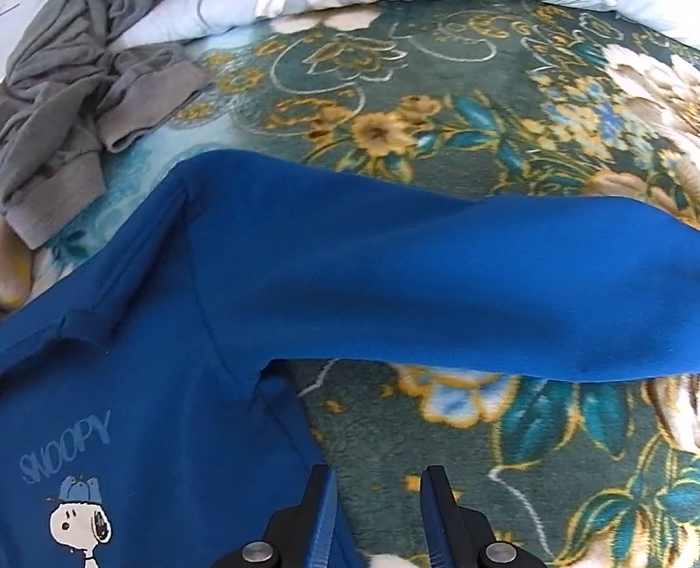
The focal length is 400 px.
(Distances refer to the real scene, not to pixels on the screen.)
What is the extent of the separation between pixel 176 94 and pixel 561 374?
1.154 feet

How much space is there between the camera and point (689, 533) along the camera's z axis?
0.136 m

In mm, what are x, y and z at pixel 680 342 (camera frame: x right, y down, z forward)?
(176, 20, 159)

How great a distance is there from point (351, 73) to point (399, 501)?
0.302 m

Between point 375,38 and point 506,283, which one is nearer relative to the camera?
point 506,283

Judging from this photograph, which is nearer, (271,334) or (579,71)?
(271,334)

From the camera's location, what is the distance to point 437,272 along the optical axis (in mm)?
190

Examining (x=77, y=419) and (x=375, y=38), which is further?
(x=375, y=38)

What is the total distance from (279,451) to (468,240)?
0.138 metres

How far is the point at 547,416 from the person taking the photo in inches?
7.06

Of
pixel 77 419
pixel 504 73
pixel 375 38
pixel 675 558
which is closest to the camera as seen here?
pixel 675 558

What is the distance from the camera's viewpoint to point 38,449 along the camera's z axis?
19.9cm

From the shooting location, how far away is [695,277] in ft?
0.540

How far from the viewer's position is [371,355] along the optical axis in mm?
178

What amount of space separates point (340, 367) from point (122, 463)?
0.140 meters

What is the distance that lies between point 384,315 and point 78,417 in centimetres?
20.1

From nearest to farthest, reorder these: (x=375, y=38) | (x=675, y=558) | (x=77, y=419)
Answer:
1. (x=675, y=558)
2. (x=77, y=419)
3. (x=375, y=38)

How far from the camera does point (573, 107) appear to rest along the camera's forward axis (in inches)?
10.32

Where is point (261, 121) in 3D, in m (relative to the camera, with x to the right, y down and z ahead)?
(-0.067, -0.125, 0.281)

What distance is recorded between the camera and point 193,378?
0.626 feet

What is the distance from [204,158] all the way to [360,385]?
16.0 cm

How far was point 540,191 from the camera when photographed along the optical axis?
23.2 cm

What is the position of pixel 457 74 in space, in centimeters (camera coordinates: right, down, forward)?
(8.0, -17.1, 28.1)
